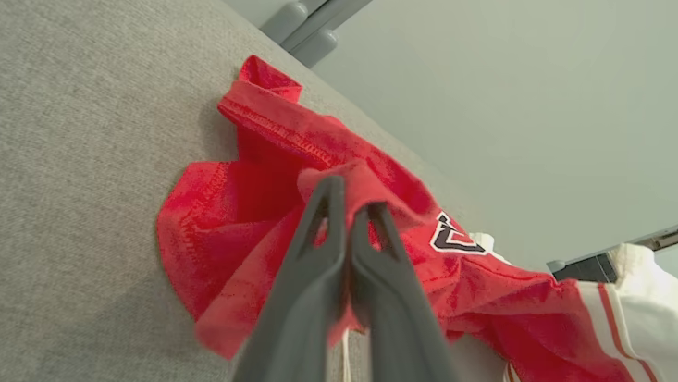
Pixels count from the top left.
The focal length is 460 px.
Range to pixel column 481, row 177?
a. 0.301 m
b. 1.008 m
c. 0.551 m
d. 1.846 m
b
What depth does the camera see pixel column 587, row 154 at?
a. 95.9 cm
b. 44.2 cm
a
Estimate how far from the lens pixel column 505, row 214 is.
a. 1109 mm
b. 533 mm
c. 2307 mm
a
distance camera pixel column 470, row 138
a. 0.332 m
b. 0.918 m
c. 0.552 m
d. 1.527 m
b
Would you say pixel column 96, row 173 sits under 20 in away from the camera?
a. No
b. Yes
b
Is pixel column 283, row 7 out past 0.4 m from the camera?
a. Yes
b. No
a
